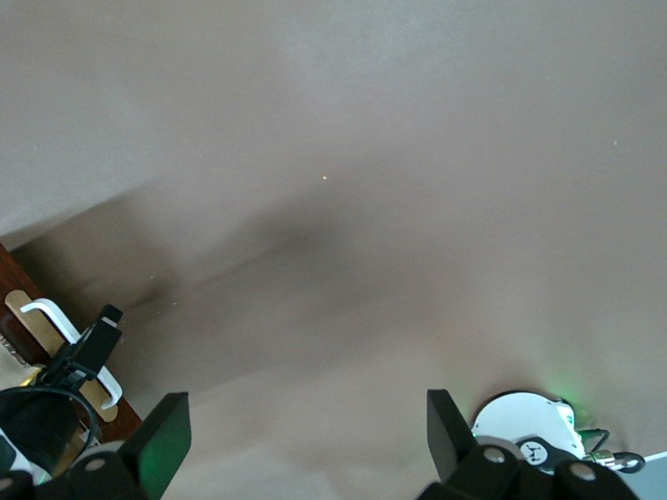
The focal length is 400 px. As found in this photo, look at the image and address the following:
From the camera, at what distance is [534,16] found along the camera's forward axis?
47.7 cm

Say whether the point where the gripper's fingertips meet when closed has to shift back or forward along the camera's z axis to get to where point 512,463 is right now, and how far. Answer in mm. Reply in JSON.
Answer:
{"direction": "back", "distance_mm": 62}

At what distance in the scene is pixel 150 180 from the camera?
569 mm

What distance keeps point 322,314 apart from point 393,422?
0.831 feet

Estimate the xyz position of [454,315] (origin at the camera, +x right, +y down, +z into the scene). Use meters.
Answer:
(0.186, 0.100, 0.633)

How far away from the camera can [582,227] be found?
0.571 meters

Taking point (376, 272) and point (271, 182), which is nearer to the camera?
point (271, 182)

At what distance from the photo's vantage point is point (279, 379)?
2.272 ft

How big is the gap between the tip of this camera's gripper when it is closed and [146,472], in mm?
66

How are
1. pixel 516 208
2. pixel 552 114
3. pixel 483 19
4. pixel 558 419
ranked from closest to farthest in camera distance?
pixel 483 19
pixel 552 114
pixel 516 208
pixel 558 419

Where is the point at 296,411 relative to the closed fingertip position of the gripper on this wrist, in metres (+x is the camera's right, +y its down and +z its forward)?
(-0.060, 0.226, 0.553)

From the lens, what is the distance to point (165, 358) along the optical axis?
68.5 centimetres

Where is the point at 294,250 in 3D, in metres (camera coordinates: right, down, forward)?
(-0.062, -0.002, 0.602)

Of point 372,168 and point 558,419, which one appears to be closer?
point 372,168

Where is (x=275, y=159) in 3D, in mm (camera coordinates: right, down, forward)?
(-83, -126, 552)

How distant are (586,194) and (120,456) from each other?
0.617m

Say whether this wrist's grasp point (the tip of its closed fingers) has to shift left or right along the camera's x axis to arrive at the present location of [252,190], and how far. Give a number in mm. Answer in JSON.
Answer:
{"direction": "left", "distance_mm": 107}

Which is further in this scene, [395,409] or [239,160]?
[395,409]

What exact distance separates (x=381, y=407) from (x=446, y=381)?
122 millimetres

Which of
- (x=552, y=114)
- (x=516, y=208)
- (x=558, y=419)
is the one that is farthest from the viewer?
(x=558, y=419)

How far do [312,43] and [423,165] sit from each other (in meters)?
0.211

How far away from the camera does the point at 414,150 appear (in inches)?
21.30

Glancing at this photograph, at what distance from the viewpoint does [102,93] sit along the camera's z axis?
52.7 centimetres

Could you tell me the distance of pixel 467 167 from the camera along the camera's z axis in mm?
546

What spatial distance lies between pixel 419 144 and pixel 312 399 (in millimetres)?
462

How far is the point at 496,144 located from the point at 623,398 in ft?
1.649

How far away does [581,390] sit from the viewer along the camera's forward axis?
678 millimetres
